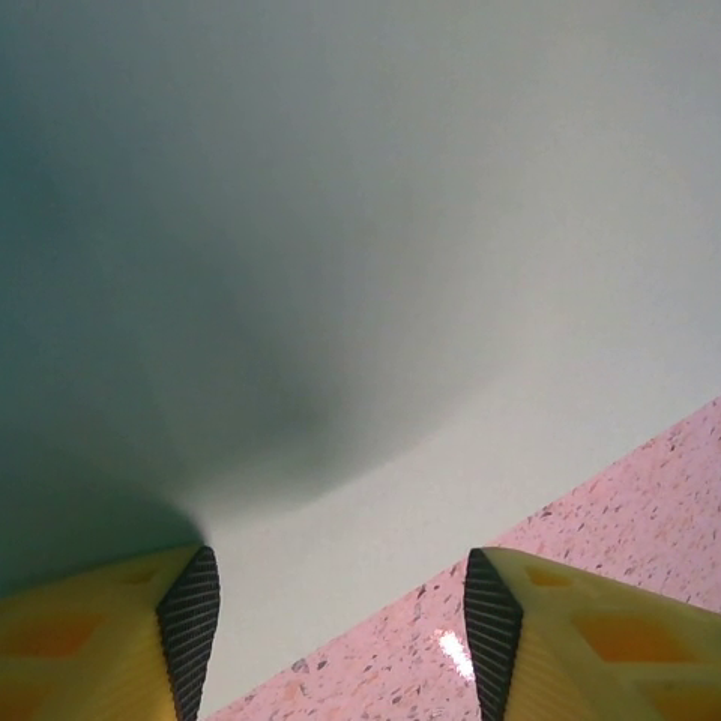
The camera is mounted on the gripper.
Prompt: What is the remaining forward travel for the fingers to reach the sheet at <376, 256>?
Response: 20 millimeters.

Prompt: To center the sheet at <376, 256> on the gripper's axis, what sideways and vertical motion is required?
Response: Right by 5 millimeters, up by 46 millimeters.

